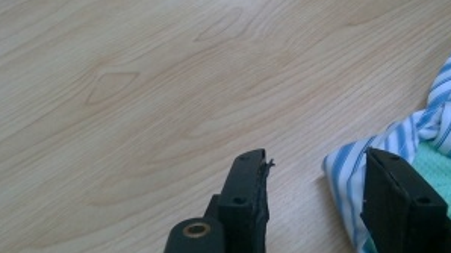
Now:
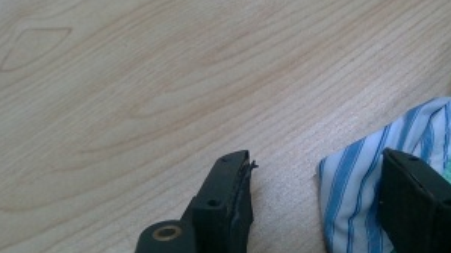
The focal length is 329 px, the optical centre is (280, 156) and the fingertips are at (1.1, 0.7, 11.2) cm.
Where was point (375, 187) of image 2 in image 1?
[360, 185]
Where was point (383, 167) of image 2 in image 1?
[366, 166]
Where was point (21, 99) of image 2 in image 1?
[103, 124]
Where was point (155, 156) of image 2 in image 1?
[202, 167]
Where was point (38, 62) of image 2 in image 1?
[115, 97]
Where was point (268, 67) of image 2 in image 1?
[285, 102]
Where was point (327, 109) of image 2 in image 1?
[329, 133]
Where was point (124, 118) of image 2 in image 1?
[179, 139]
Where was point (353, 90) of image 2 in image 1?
[347, 119]
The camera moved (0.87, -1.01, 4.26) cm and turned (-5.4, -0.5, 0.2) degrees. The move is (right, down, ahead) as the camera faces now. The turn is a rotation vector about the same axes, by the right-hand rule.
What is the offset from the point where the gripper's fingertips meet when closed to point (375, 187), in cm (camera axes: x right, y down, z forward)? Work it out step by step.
Same point in image 1: (360, 185)
Lens distortion: small
Without the rotation = (360, 185) rotated by (5.4, 0.5, -0.2) degrees = (363, 154)
Disparity in y = 154 - 187 = -33 px
Pixels from centre = 154 - 156 = -2 px
Depth = (focal length · move down - pixels from centre · move ahead) / disparity = (329 · (-1.01) - (-2) · 4.26) / (-33) = (-332.29 - (-8.52)) / (-33) = -323.77 / (-33) = 9.8 cm
Right of the camera = (x - centre x) · depth / focal length = (375 - 280) · 9.8 / 329 = 2.8 cm
Down from the camera = (y - centre y) · depth / focal length = (187 - 156) · 9.8 / 329 = 0.9 cm
From the fingertips = (right, down, depth) - fingertips = (2.8, 0.9, 9.8) - (1.1, 0.7, 11.2) = (1.7, 0.2, -1.4) cm
Between the fingers? yes
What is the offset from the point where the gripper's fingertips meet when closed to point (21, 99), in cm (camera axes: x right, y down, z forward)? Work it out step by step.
Same point in image 1: (103, 124)
Lens distortion: small
Without the rotation = (103, 124) rotated by (5.4, 0.5, -0.2) degrees = (104, 93)
Disparity in x = 104 - 21 = 83 px
Pixels from centre = 104 - 280 = -176 px
Depth = (focal length · move right - pixels from centre · move ahead) / disparity = (329 · 0.87 - (-176) · 4.26) / 83 = (286.23 - (-749.76)) / 83 = 1035.99 / 83 = 12.5 cm
Right of the camera = (x - centre x) · depth / focal length = (21 - 280) · 12.5 / 329 = -9.8 cm
Down from the camera = (y - centre y) · depth / focal length = (99 - 156) · 12.5 / 329 = -2.2 cm
From the fingertips = (right, down, depth) - fingertips = (-9.8, -2.2, 12.5) - (1.1, 0.7, 11.2) = (-10.9, -2.9, 1.3) cm
Between the fingers? no
